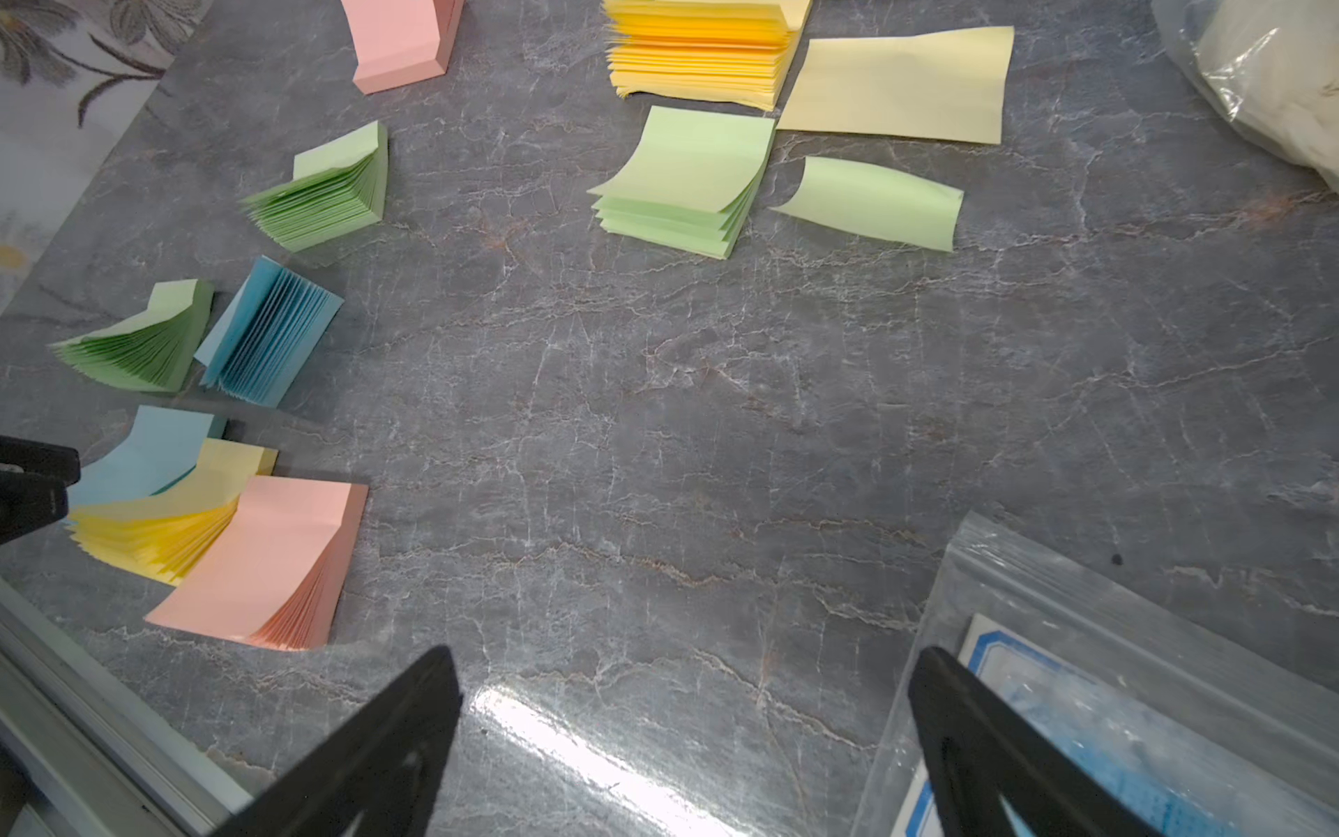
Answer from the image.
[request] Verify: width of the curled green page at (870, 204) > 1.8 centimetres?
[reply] yes
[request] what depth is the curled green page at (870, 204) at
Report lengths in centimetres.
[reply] 23
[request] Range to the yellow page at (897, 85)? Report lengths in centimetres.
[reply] 25
